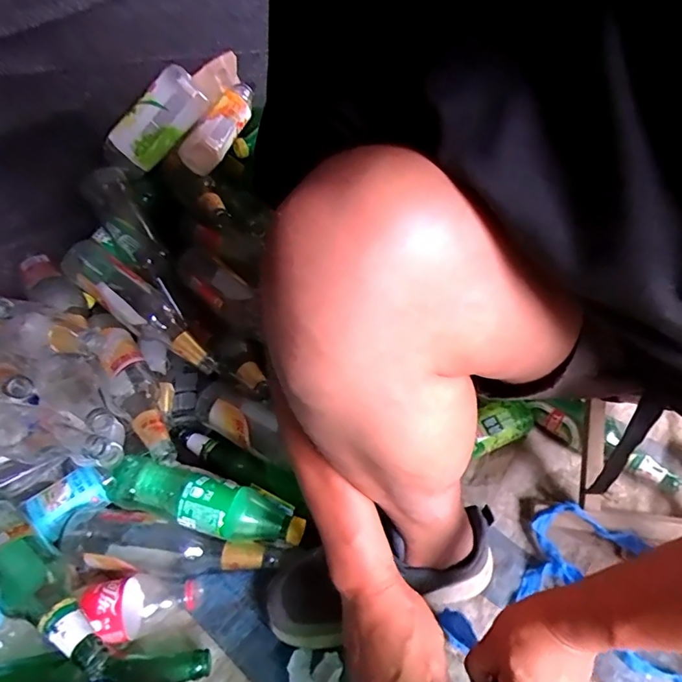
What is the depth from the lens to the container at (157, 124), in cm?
70.1
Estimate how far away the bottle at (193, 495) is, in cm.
56.8
